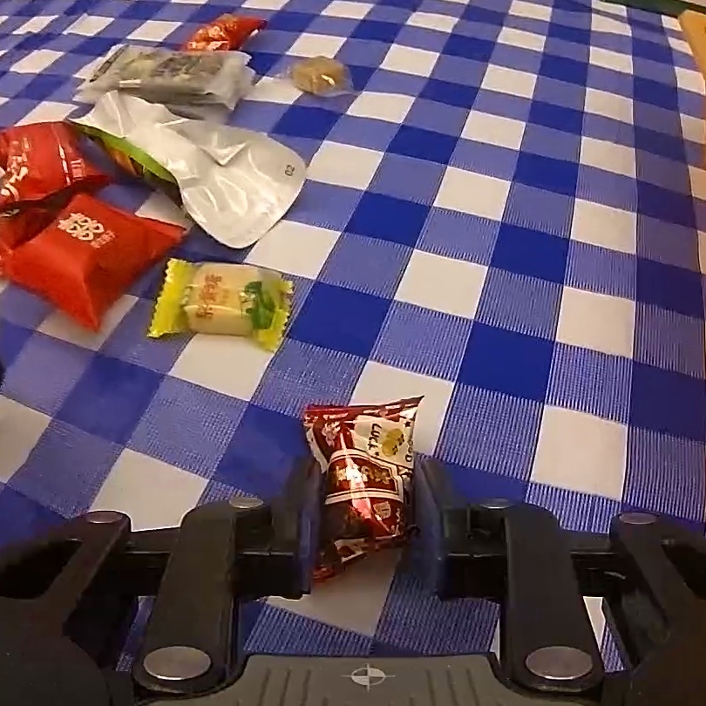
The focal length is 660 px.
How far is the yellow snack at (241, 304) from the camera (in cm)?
22.3
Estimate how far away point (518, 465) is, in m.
0.178
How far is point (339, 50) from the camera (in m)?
0.349
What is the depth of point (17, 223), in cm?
22.1
